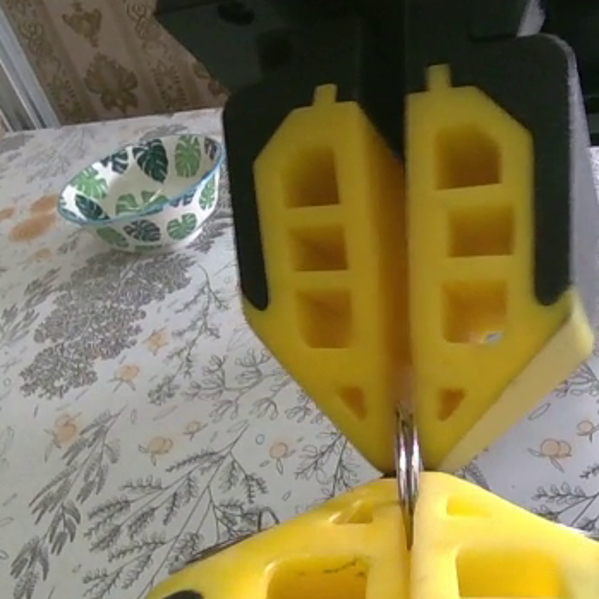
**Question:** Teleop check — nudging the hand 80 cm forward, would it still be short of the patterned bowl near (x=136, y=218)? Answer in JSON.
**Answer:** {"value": false}

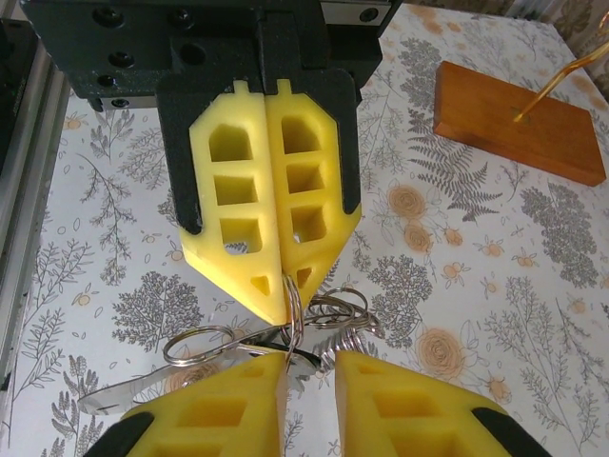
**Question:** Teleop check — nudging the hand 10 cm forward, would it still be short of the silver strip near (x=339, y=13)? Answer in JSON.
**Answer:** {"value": false}

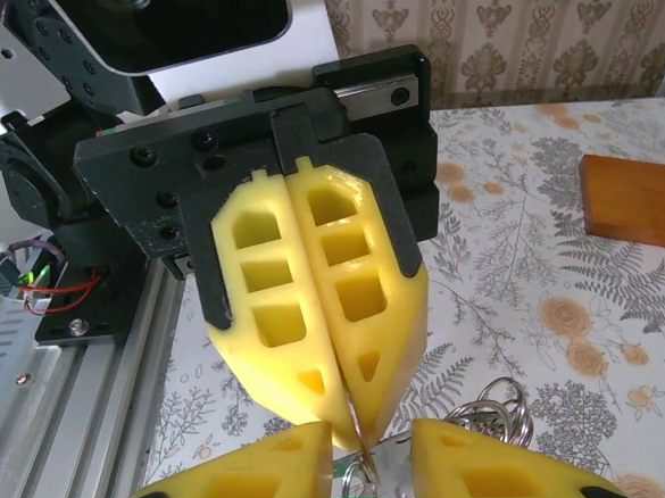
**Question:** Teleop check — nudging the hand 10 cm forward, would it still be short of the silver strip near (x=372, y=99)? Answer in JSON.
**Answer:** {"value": false}

